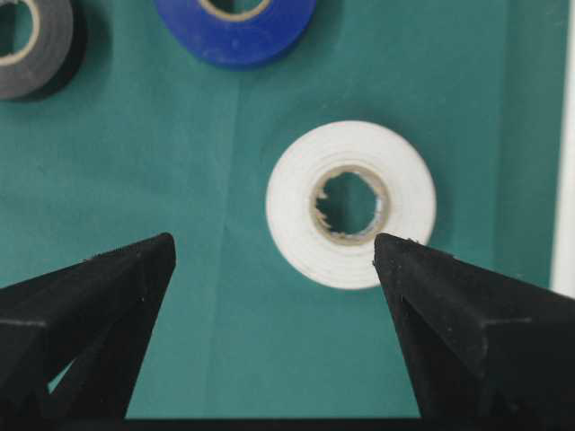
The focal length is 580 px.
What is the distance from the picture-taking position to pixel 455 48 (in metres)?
0.265

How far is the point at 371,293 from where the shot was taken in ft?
0.913

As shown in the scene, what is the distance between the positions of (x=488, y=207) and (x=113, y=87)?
18.3cm

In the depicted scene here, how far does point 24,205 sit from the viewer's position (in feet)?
0.916

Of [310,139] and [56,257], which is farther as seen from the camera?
[56,257]

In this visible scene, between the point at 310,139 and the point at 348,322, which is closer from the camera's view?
the point at 310,139

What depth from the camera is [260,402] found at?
0.934ft

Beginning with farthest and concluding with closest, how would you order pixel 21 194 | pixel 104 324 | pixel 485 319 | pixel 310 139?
pixel 21 194, pixel 310 139, pixel 104 324, pixel 485 319

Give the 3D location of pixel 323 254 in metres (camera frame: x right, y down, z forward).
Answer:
(0.016, 0.013, 0.256)

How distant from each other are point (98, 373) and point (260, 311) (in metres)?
0.162

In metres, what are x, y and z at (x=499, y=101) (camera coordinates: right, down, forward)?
(0.097, -0.057, 0.267)

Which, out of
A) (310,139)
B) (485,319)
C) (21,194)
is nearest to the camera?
(485,319)

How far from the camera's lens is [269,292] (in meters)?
0.280

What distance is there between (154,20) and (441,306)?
21.7cm

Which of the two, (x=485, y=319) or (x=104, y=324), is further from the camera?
(x=104, y=324)

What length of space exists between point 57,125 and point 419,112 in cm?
16.9

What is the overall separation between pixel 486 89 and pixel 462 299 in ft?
0.643

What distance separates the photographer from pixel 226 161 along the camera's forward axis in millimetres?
274

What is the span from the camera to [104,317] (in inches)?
4.31

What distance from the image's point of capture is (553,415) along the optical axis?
78 mm

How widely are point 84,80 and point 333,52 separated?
11.7 centimetres

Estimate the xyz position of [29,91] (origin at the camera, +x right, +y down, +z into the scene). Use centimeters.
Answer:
(-11.3, -5.8, 25.5)

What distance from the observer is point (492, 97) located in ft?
0.875
